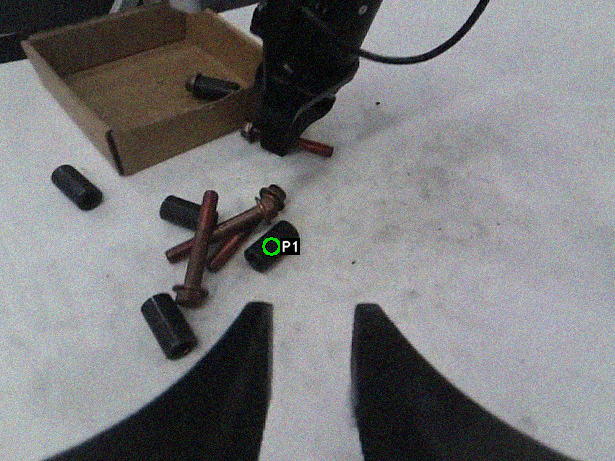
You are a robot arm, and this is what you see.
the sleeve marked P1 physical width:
1.8 cm
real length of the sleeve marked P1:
3.6 cm
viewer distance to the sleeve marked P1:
28.7 cm
